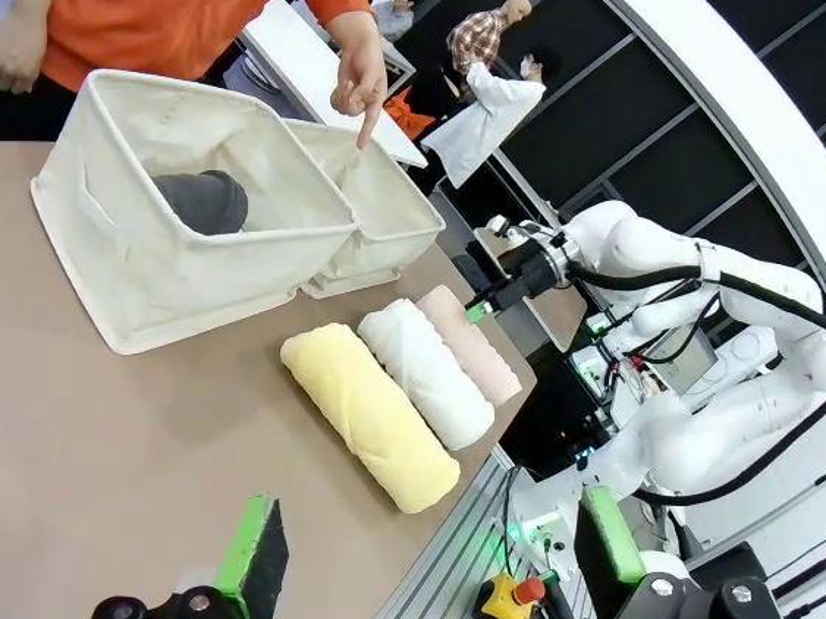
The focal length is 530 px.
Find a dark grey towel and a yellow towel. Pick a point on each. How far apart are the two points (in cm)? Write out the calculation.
Dark grey towel: at (210, 201), depth ≈ 50.0 cm
Yellow towel: at (363, 404), depth ≈ 52.7 cm
Gap in the image plane ≈ 25.9 cm
Depth gap = 52.7 - 50.0 = 2.7 cm
Straight-line distance = sqrt(gap in the image plane^2 + depth gap^2) = sqrt(25.9^2 + 2.7^2) = 26.0 cm
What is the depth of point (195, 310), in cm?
43.9
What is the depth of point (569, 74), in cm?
391.5
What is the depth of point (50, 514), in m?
0.281
